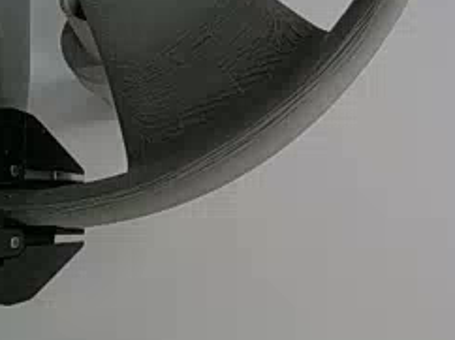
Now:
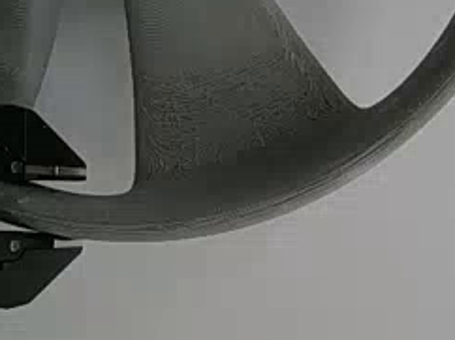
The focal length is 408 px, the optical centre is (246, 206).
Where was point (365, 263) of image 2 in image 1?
[262, 268]
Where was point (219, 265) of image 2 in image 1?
[158, 282]
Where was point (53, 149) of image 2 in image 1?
on the gripper
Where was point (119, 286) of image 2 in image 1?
[86, 307]
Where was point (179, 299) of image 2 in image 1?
[131, 311]
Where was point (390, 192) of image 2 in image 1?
[271, 217]
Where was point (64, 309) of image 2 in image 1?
[45, 331]
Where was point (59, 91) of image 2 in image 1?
hidden
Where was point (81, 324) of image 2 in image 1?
out of view
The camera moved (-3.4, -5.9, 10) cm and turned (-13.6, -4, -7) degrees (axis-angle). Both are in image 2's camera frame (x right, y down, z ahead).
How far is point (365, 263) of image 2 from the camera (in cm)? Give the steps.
In image 1: (262, 268)
Lens distortion: small
With the camera's turn undone = (262, 268) rotated by (13.6, 4, 7) degrees = (289, 174)
Parallax in y = 174 − 263 = -89 px
Pixels from centre = 174 − 206 = -32 px
Depth = (focal length × move down − pixels from centre × move ahead) ÷ parallax = (408 × (-5.9) − (-32) × 10) ÷ (-89) = (-2407.2 − (-320)) ÷ (-89) = -2087.2 ÷ (-89) = 23.5 cm
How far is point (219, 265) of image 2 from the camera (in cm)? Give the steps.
In image 1: (158, 282)
Lens distortion: small
With the camera's turn undone = (158, 282) rotated by (13.6, 4, 7) degrees = (186, 175)
Parallax in y = 175 − 265 = -90 px
Pixels from centre = 175 − 206 = -31 px
Depth = (focal length × move down − pixels from centre × move ahead) ÷ parallax = (408 × (-5.9) − (-31) × 10) ÷ (-90) = (-2407.2 − (-310)) ÷ (-90) = -2097.2 ÷ (-90) = 23.3 cm
